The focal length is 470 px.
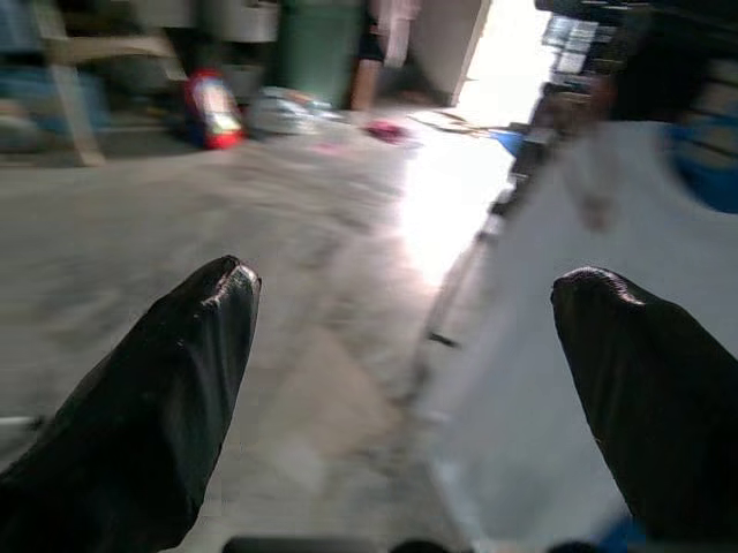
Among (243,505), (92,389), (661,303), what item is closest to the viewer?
(92,389)

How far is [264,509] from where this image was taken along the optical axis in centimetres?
87.8

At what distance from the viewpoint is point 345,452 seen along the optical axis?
3.288ft

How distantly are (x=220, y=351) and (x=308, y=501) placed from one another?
0.933m

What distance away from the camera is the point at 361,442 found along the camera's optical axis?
3.378 ft

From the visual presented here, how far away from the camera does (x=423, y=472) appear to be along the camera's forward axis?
1.005m

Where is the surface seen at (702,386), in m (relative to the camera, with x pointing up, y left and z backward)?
(-0.016, -0.046, -0.064)

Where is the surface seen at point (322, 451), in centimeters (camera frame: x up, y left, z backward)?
(-37.9, 9.3, -99.3)

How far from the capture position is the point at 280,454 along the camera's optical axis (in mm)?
966

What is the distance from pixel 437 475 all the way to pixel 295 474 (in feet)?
0.992

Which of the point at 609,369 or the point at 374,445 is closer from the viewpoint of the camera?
the point at 609,369

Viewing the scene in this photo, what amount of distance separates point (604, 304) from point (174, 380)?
72 mm

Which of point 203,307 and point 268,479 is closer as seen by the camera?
point 203,307

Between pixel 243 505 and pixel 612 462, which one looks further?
pixel 243 505

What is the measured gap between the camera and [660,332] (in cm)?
7.3

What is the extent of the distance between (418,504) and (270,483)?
297mm

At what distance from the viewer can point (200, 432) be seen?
7.3 centimetres

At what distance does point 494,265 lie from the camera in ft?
2.965

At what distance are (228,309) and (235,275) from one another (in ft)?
0.034

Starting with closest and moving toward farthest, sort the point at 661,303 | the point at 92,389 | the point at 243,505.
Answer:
the point at 92,389, the point at 661,303, the point at 243,505

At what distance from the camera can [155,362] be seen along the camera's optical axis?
6.4 centimetres

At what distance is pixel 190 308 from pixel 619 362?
71 millimetres

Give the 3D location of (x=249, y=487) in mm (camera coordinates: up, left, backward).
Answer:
(-416, 224, -903)
